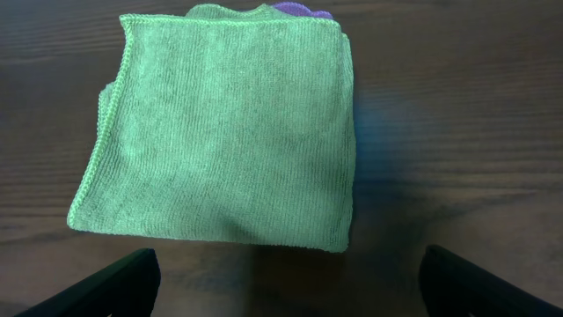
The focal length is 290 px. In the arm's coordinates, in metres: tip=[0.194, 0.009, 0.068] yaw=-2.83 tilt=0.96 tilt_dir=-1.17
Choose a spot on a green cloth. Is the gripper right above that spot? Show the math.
Green cloth: at (223, 158)
Going straight down, the gripper lands at: (298, 283)
Gap right in the image ≈ -0.037 m
Gap up in the image ≈ 0.059 m
Image right, in the arm's axes = (cos(yaw), sin(yaw)) = (cos(-2.83), sin(-2.83)) = (-0.952, -0.307)
Image up, in the arm's axes = (-sin(yaw), cos(yaw)) = (0.307, -0.952)
Move = gap right · image right + gap up · image up = -0.037 · (-0.952, -0.307) + 0.059 · (0.307, -0.952) = (0.053, -0.045) m
Goal = tip + move = (0.194, 0.009) + (0.053, -0.045) = (0.247, -0.036) m
Distance to move = √(0.053² + (-0.045)²) = 0.070 m
Lined up (within 0.02 m)? 0.070 ≥ 0.02, so no
